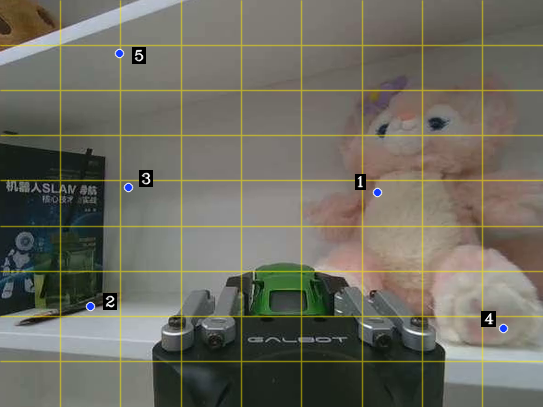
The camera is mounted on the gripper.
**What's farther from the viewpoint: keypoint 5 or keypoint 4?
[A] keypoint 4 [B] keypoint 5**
[B] keypoint 5

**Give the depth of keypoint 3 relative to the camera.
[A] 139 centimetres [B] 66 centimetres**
[B] 66 centimetres

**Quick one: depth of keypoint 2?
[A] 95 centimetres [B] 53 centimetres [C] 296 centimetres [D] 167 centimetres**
[B] 53 centimetres

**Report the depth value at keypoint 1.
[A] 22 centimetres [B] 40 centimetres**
[B] 40 centimetres

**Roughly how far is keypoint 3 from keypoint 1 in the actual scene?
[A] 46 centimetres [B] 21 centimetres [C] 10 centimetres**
[A] 46 centimetres

